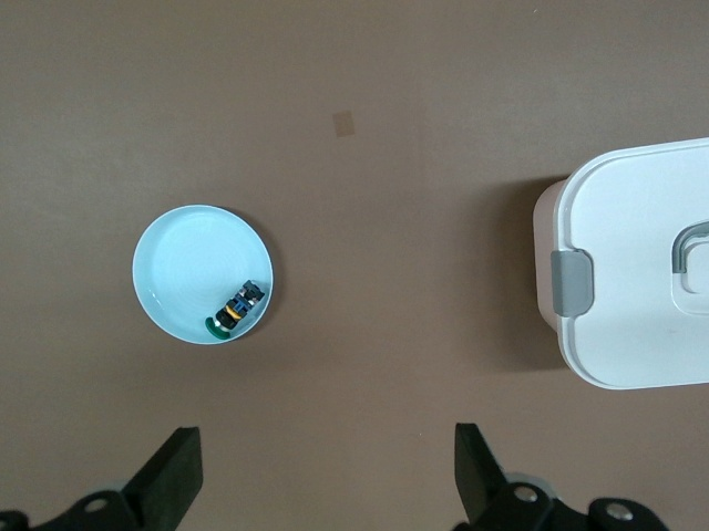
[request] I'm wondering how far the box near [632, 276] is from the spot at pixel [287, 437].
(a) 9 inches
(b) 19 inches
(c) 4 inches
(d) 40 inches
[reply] b
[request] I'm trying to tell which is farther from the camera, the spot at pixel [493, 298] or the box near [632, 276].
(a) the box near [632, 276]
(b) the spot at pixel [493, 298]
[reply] b
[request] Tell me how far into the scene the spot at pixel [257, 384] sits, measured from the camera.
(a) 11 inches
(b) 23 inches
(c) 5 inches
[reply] b
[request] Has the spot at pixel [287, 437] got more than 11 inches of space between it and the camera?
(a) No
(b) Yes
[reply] b
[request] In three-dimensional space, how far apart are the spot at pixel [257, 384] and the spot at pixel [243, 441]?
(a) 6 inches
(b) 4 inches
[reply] b
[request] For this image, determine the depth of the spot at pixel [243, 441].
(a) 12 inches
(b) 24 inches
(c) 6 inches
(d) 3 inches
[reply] b
